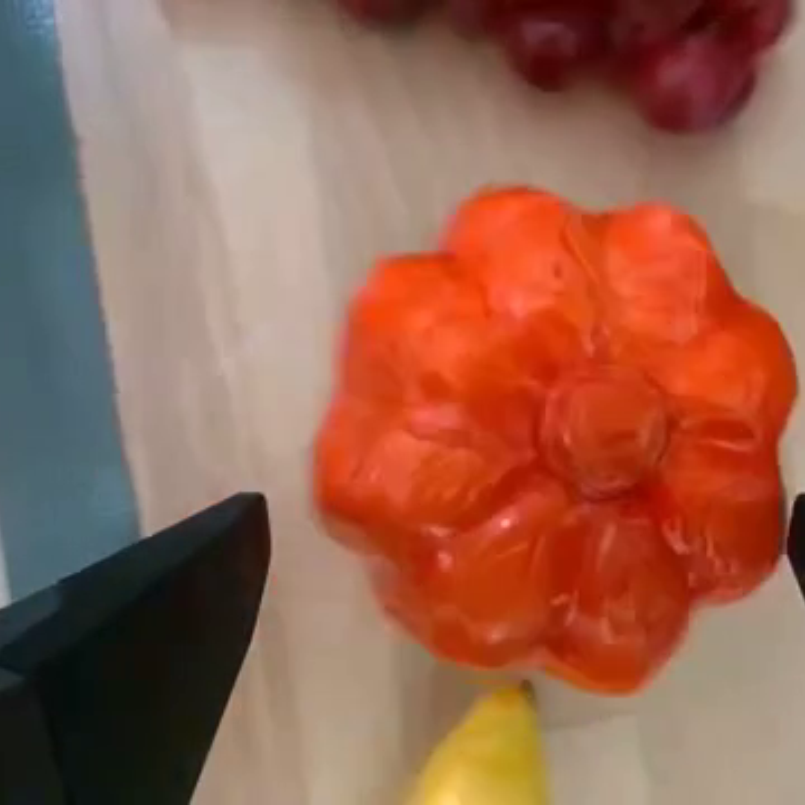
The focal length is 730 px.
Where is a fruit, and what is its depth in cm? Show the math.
Pixel: (692, 79)
Edges: (637, 103), (751, 62)
Span in the image = √((751 - 637)² + (103 - 62)²) = 121 px
True span ≈ 2.6 cm
Distance = focal length · true span / span in the image = 730 · 2.6 / 121 = 15.7 cm
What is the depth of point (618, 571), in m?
0.10
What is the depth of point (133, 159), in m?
0.15
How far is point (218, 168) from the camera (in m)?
0.15
